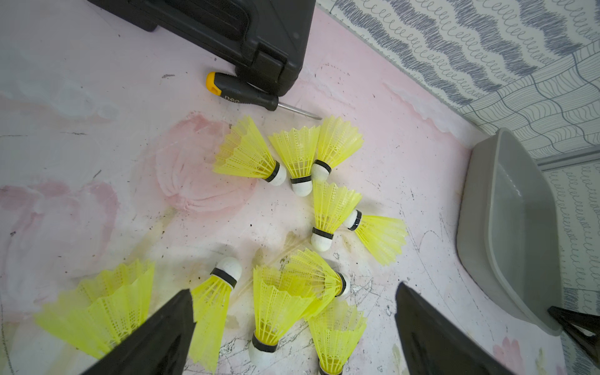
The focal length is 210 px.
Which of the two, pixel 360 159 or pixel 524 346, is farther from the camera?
pixel 524 346

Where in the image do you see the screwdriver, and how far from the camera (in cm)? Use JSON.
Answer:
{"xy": [242, 92], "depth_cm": 24.9}

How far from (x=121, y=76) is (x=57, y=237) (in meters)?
0.152

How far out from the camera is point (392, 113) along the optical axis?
0.404 m

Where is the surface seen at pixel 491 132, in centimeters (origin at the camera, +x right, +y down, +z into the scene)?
(56.3, -13.5, 60.1)

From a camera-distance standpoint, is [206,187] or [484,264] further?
[484,264]

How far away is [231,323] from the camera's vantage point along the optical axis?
0.686 ft

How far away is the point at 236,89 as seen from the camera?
24.5cm

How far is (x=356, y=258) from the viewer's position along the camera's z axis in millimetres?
290

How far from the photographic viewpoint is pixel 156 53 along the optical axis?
23.5 centimetres

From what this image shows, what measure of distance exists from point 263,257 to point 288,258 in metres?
0.031

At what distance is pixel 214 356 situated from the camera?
17.8cm

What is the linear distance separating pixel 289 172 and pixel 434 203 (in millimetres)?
296

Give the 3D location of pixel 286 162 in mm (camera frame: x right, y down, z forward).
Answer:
(-10, -22, 249)

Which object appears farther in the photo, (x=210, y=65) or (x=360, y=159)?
(x=360, y=159)

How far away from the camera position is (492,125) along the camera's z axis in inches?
22.84

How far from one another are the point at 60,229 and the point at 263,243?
172 mm

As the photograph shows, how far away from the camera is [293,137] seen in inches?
9.02
